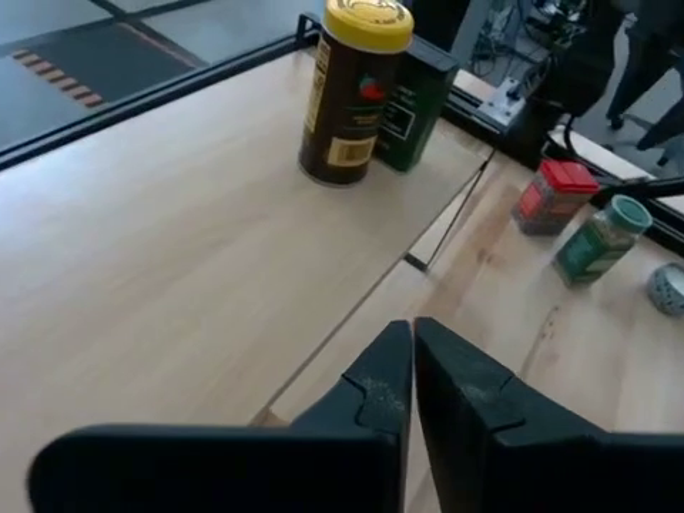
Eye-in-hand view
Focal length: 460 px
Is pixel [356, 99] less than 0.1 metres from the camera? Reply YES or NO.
NO
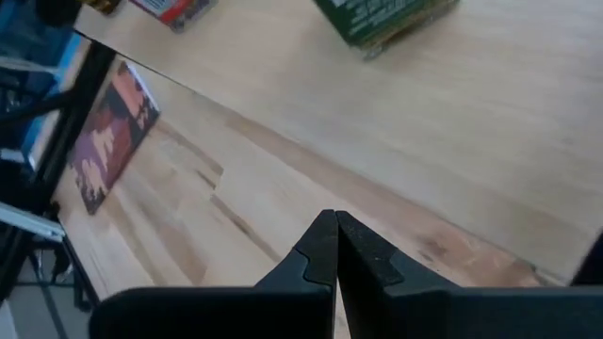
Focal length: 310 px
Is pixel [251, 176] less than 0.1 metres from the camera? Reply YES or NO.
NO
